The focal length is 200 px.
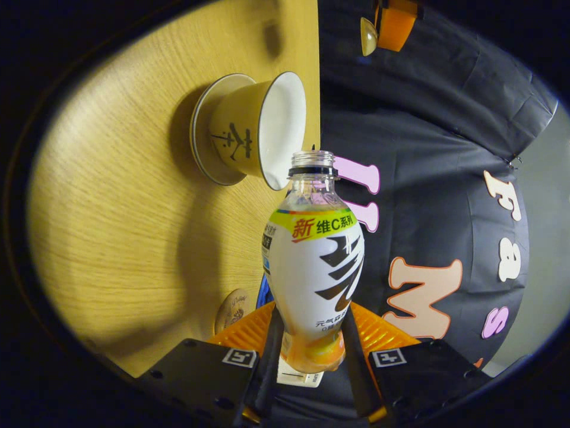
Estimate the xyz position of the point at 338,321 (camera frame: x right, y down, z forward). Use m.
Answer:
(0.030, 0.074, 0.096)

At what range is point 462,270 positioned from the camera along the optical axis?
47.6 cm

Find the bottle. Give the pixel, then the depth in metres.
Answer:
(314, 267), 0.083 metres

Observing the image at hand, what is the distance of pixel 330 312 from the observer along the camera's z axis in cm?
9.0

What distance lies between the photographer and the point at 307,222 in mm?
87

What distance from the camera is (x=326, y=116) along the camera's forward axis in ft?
2.182

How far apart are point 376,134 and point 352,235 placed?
712 millimetres

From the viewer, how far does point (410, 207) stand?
58.6cm

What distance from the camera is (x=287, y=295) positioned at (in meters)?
0.092

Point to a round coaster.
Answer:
(234, 308)

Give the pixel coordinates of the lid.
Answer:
(369,36)

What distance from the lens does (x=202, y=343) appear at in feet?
0.219

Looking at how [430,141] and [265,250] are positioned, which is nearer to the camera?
[265,250]

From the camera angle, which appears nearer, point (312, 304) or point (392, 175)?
point (312, 304)

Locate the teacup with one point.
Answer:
(257, 128)

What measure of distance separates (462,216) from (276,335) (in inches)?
32.21

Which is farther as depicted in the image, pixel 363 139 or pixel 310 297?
pixel 363 139

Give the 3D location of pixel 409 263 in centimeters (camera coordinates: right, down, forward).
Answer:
(43.9, 20.2, 55.2)

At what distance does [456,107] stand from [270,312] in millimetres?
1073

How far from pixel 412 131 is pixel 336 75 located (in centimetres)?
43.0

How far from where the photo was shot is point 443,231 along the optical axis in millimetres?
539
